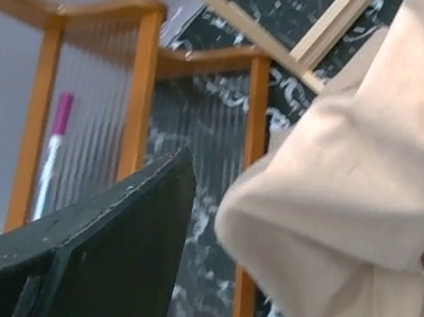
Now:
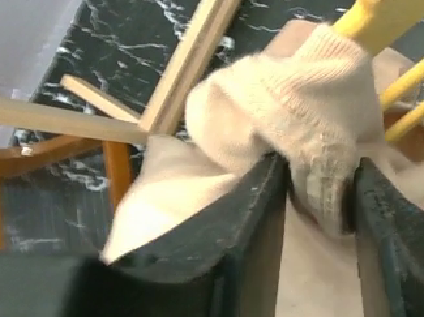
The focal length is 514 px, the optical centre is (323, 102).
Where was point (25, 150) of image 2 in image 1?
[187, 55]
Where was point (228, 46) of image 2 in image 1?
[379, 6]
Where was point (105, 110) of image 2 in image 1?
[254, 39]
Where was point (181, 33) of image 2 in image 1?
out of view
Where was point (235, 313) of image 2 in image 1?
on the gripper
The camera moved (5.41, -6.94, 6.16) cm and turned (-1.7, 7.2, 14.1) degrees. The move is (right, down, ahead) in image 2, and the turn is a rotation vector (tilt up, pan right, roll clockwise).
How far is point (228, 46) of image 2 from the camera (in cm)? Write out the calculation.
Same point in image 1: (379, 6)
Lens distortion: small
Without the rotation = (379, 6) rotated by (1.7, -7.2, -14.1) degrees = (288, -12)
Parallax in x = 288 - 228 = 60 px
Pixels from centre = 288 - 323 = -35 px
Depth = (focal length * move right - pixels from centre * move ahead) / parallax = (514 * 5.41 - (-35) * 6.16) / 60 = (2780.74 - (-215.6)) / 60 = 2996.34 / 60 = 49.9 cm
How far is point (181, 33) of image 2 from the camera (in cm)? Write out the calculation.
Same point in image 1: out of view, so can't triangulate
Estimated depth ≈ 52.3 cm
